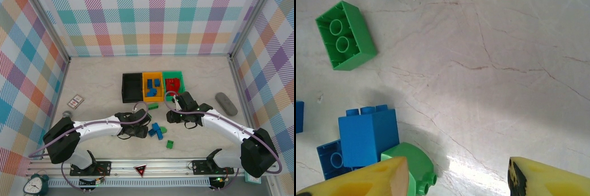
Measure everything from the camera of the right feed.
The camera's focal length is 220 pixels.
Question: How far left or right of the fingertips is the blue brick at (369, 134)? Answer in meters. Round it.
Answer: Left by 0.06 meters

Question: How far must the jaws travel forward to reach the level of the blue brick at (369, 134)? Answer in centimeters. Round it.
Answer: Roughly 6 centimeters

